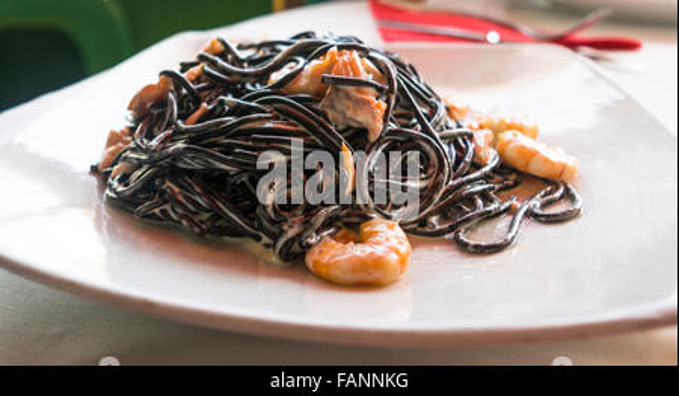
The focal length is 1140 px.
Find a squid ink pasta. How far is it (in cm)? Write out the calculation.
Pixel: (337, 118)
Endpoints: (115, 132), (572, 186)
Size in the image = sqrt((572 - 115)^2 + (186 - 132)^2) = 460 px
Actual size ≈ 16.5 cm
Distance = focal length * actual size / size in the image = 1140 * 16.5 / 460 = 40.9 cm
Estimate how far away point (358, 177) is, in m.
0.393
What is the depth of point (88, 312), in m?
0.366
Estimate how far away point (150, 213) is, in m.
0.401
